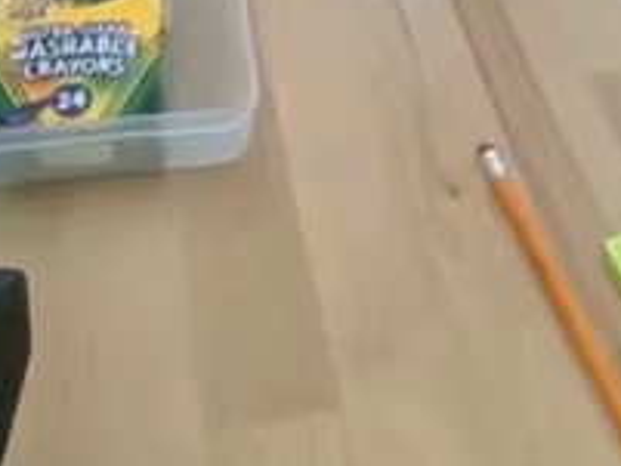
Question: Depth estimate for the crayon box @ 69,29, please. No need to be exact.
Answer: 0.41 m.

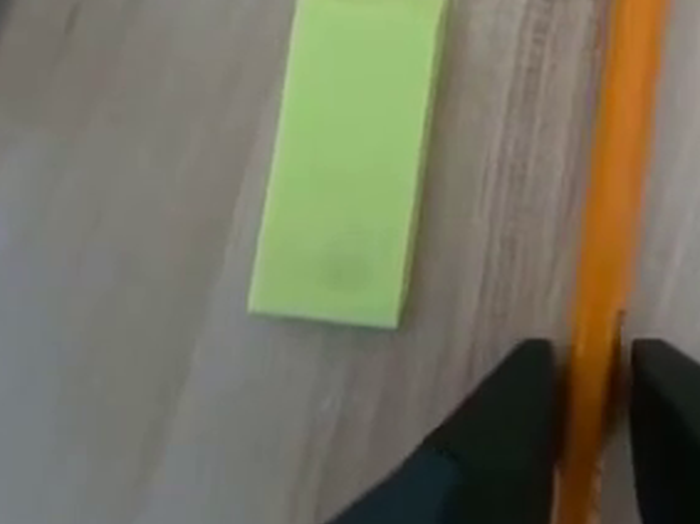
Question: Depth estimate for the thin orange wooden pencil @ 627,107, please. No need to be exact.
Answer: 0.10 m.

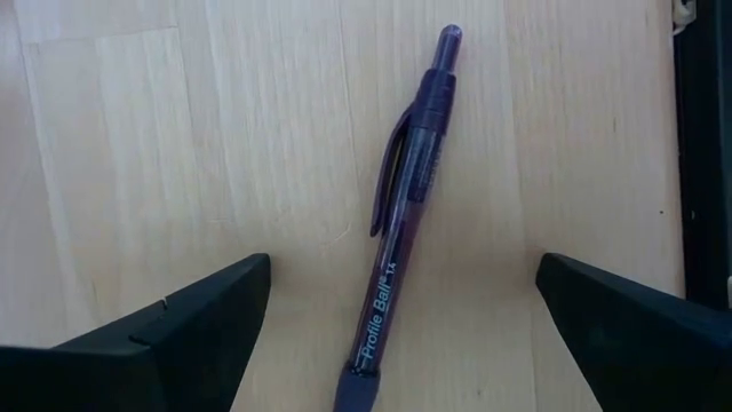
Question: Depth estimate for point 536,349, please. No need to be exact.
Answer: 0.11 m.

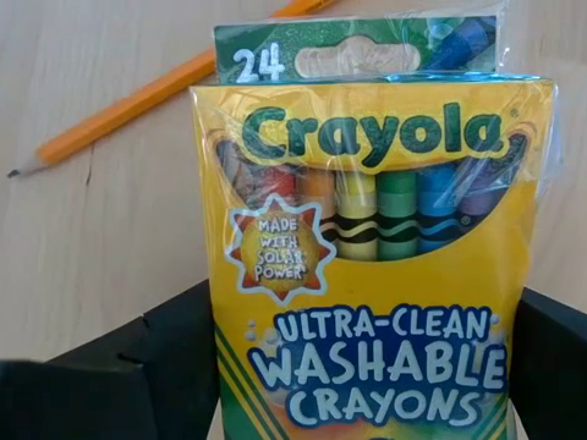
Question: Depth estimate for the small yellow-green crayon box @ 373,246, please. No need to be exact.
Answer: 0.08 m.

